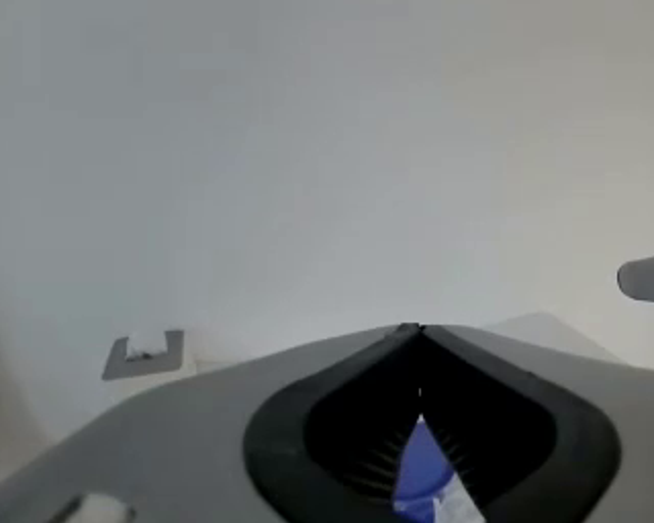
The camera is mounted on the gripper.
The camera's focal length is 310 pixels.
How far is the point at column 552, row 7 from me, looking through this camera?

33.0 centimeters.

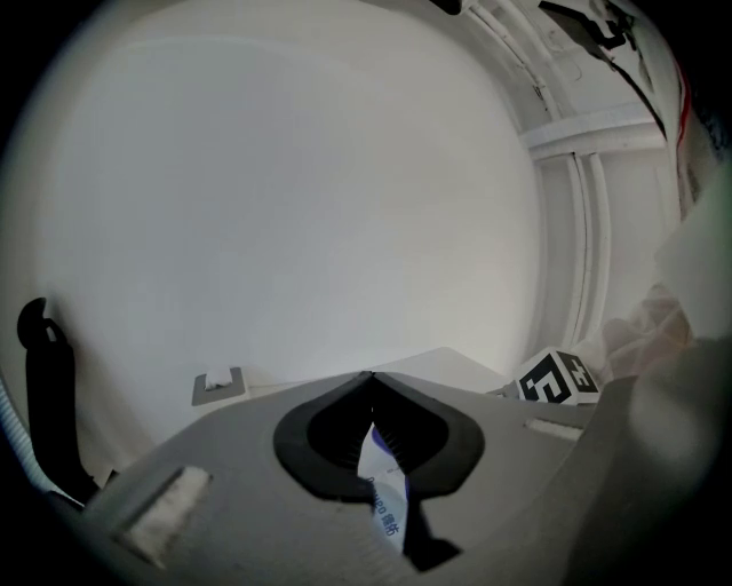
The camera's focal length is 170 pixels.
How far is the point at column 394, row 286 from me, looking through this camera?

47.4 centimeters.

